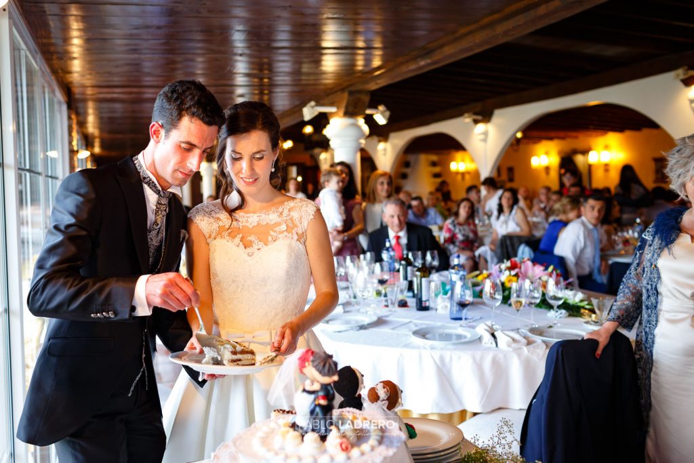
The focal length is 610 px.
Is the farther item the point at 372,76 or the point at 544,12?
the point at 372,76

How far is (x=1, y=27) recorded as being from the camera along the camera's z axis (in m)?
2.72

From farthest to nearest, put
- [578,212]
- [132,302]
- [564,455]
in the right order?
[578,212] → [564,455] → [132,302]

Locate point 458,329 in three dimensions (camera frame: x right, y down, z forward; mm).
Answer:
(534, 467, 2908)

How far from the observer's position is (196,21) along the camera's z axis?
4223mm

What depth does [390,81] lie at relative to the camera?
6.30 meters

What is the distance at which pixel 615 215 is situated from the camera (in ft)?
28.4

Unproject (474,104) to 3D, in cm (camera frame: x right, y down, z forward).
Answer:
(242, -240, 1148)

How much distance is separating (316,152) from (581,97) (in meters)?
7.17

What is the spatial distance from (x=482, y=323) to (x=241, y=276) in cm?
127

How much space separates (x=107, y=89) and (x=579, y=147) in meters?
13.0

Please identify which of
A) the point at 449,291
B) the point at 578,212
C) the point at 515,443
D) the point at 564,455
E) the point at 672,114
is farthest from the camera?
the point at 672,114

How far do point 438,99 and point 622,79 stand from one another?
352cm

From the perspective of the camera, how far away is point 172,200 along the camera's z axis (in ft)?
6.15

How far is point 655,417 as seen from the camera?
7.38 feet

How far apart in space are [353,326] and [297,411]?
185 cm

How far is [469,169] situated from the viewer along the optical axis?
18.4 m

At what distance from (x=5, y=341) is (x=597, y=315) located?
2753 millimetres

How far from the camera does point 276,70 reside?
6.18m

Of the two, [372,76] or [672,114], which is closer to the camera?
[372,76]

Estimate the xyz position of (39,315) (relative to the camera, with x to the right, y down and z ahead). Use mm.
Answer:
(-763, 209, 1508)

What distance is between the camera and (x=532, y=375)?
2654 mm

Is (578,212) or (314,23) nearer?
(314,23)
